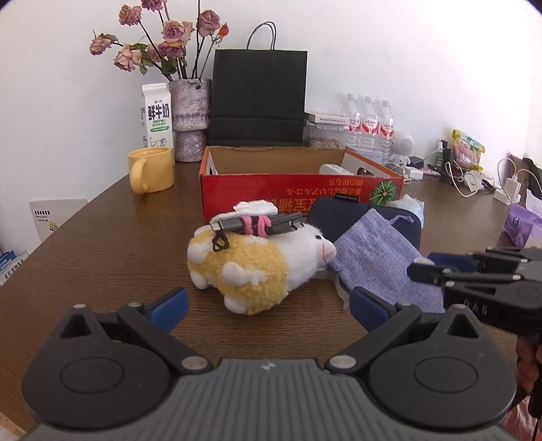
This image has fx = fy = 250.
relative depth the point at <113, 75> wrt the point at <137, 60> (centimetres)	17.1
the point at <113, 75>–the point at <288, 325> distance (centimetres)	93.0
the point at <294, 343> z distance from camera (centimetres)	18.7
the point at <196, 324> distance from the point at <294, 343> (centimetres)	8.4
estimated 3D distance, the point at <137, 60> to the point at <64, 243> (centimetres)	47.4
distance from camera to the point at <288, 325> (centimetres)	20.3
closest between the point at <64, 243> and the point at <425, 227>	point at <64, 243>
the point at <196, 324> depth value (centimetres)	19.8
